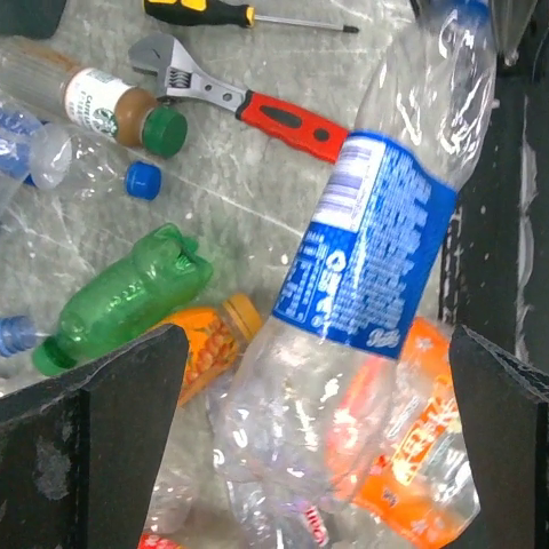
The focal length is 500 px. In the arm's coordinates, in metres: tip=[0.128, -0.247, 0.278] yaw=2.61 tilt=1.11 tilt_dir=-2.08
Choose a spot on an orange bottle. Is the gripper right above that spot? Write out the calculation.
Orange bottle: at (221, 328)
Going straight down, the gripper lands at: (322, 343)
Gap right in the picture ≈ -0.091 m
Gap up in the picture ≈ 0.028 m
Picture right, in the arm's axes = (cos(yaw), sin(yaw)) = (cos(2.61), sin(2.61)) = (-0.862, 0.507)
Picture up, in the arm's axes = (-sin(yaw), cos(yaw)) = (-0.507, -0.862)
Move = gap right × picture right + gap up × picture up = -0.091 × (-0.862, 0.507) + 0.028 × (-0.507, -0.862) = (0.064, -0.070) m
Goal = tip + move = (0.128, -0.247) + (0.064, -0.070) = (0.192, -0.317) m
Length of the move = √(0.064² + (-0.070)²) = 0.095 m
Lined up (within 0.02 m)? 0.095 ≥ 0.02, so no
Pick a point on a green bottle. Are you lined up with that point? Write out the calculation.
Green bottle: at (153, 280)
Going straight down, the gripper lands at: (322, 343)
Gap right in the picture ≈ -0.140 m
Gap up in the picture ≈ 0.061 m
Picture right, in the arm's axes = (cos(yaw), sin(yaw)) = (cos(2.61), sin(2.61)) = (-0.862, 0.507)
Picture up, in the arm's axes = (-sin(yaw), cos(yaw)) = (-0.507, -0.862)
Move = gap right × picture right + gap up × picture up = -0.140 × (-0.862, 0.507) + 0.061 × (-0.507, -0.862) = (0.090, -0.124) m
Goal = tip + move = (0.128, -0.247) + (0.090, -0.124) = (0.218, -0.371) m
Length of the move = √(0.090² + (-0.124)²) = 0.153 m
Lined up (within 0.02 m)? 0.153 ≥ 0.02, so no
